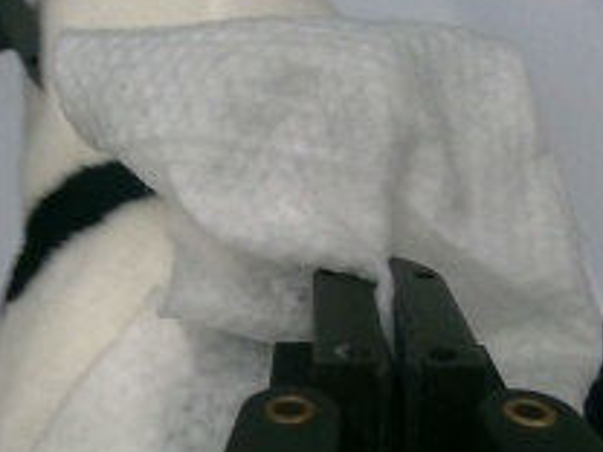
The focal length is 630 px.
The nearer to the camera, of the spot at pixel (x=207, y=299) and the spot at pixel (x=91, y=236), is the spot at pixel (x=207, y=299).
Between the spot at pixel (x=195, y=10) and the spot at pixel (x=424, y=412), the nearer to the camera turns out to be the spot at pixel (x=424, y=412).
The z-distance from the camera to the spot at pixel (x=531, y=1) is 0.342 meters.
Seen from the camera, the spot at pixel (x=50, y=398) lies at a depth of 0.107 meters.
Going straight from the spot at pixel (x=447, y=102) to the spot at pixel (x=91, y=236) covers 0.080 meters.
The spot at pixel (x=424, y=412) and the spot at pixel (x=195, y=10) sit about 0.126 meters from each other.
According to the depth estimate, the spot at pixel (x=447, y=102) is 0.130 meters from the camera.
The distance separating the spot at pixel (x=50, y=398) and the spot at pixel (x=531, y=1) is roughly 0.325 meters.
